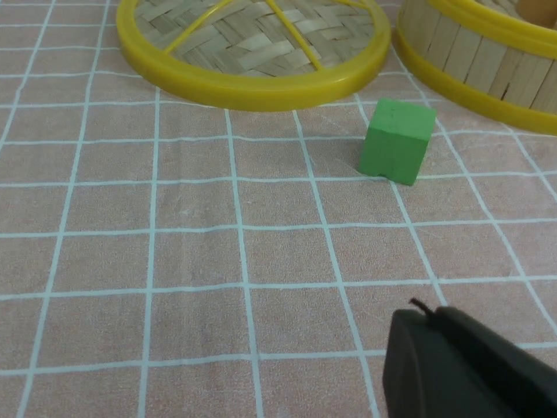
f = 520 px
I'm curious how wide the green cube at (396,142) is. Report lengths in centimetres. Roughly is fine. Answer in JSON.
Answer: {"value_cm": 3}
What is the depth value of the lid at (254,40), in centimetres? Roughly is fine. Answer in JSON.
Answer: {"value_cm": 38}
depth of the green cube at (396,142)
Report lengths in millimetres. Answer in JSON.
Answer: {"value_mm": 297}
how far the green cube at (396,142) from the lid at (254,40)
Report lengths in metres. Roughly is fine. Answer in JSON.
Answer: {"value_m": 0.14}
